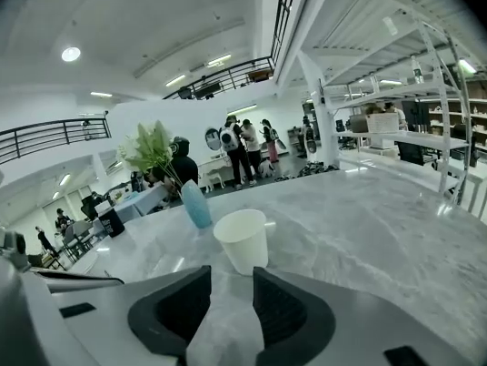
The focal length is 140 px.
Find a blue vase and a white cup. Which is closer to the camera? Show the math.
Blue vase: at (193, 198), depth ~ 32.5 cm
White cup: at (241, 234), depth ~ 16.0 cm
Depths: 16.0 < 32.5
Closer: white cup
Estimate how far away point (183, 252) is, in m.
0.276
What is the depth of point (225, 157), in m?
3.141
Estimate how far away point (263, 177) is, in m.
3.099
